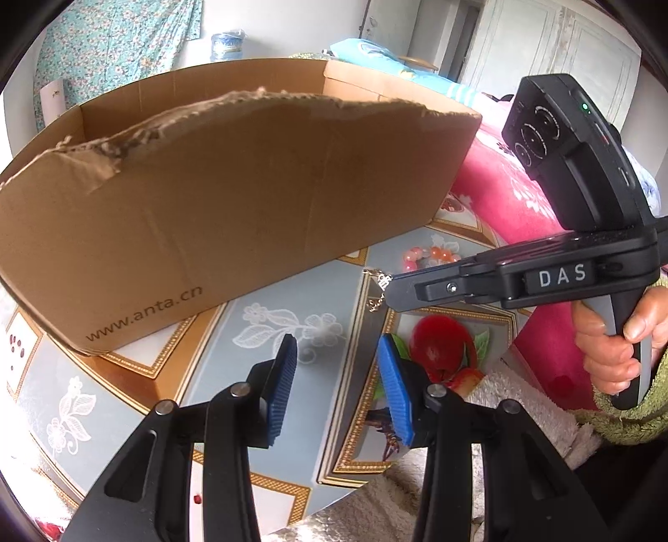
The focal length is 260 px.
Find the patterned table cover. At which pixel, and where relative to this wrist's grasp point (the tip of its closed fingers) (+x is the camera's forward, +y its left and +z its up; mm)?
(292, 292), offset (25, 25, 28)

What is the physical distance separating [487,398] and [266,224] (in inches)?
7.07

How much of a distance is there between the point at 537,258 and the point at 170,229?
139mm

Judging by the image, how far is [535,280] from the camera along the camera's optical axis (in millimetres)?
73

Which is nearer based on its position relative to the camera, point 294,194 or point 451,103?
point 294,194

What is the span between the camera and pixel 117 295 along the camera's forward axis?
86 mm

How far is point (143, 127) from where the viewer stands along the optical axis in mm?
50

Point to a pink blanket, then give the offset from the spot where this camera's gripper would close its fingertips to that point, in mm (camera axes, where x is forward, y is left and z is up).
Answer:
(501, 196), offset (161, -235, 154)

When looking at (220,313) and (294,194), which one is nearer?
(294,194)

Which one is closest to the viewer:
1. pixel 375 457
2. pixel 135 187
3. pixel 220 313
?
pixel 135 187

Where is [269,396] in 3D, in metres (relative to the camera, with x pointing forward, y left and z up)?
(0.076, 0.021, -0.038)

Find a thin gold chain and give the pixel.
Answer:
(377, 292)

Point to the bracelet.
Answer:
(430, 254)

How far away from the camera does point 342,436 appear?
0.354 ft

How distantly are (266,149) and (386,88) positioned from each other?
0.198 m

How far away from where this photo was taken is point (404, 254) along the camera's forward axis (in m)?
0.187

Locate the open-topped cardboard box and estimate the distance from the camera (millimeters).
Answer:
(251, 188), 94 millimeters

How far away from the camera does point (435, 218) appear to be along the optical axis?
0.768 feet

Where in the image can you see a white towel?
(522, 400)

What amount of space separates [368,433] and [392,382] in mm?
42

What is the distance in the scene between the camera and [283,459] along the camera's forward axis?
9.6 cm

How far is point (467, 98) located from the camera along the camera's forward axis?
49.1cm

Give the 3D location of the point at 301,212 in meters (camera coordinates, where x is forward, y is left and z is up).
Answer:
(0.123, 0.016, 0.034)
